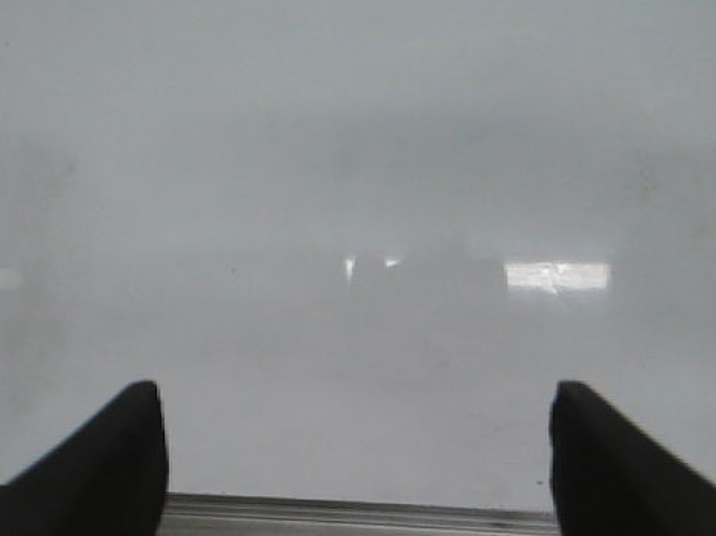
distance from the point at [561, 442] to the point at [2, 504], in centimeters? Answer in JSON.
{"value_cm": 7.2}
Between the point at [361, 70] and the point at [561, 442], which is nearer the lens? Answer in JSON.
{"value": "point at [561, 442]"}
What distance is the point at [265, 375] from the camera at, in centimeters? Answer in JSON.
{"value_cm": 30.5}
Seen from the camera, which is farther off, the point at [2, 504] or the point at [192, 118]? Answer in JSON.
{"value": "point at [192, 118]"}
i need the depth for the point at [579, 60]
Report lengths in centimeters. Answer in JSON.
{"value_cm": 28.1}
